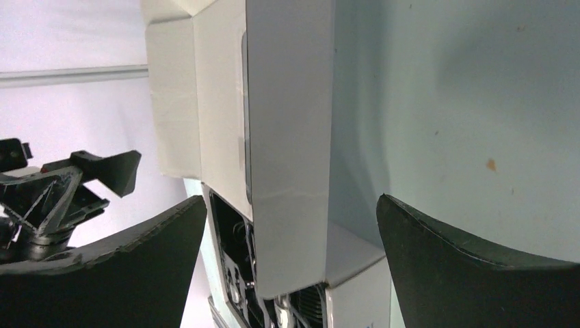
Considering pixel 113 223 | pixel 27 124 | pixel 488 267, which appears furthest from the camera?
pixel 113 223

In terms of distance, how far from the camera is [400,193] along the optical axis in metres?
0.20

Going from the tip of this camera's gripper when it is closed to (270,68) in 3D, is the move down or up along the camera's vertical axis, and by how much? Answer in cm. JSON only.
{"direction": "up", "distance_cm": 6.0}

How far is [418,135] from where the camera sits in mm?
178

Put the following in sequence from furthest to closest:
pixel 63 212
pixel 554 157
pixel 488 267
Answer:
pixel 63 212
pixel 554 157
pixel 488 267

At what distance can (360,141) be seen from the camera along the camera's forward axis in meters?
0.22

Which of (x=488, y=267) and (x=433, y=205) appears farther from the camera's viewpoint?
(x=433, y=205)

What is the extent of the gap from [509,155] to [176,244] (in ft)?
0.50

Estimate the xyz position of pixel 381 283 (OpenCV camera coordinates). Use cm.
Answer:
(6.9, 9.3, 22.9)

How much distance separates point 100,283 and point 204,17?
0.30 meters

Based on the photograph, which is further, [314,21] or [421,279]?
[314,21]

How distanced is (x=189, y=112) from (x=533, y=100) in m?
0.33

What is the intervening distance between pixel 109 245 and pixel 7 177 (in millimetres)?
365

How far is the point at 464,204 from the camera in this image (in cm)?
16.4

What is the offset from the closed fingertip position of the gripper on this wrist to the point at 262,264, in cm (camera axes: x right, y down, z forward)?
(-1.5, 3.5, 0.6)

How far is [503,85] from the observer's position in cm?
13.5

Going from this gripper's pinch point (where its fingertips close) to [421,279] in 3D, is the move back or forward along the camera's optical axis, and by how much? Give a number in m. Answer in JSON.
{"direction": "back", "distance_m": 0.051}

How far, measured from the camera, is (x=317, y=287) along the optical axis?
0.701 feet

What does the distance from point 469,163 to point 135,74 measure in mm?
878

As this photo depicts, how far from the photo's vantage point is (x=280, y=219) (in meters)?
0.15

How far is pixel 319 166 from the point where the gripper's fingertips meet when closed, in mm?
23

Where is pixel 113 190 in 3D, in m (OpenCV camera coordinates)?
(-0.259, 0.036, 0.423)

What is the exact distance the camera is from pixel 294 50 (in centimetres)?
13.3

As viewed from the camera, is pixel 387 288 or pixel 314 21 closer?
pixel 314 21

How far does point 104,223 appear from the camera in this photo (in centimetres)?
80.0

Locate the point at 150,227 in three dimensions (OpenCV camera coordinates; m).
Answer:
(-0.047, 0.020, 0.096)

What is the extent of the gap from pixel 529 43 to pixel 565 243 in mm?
89
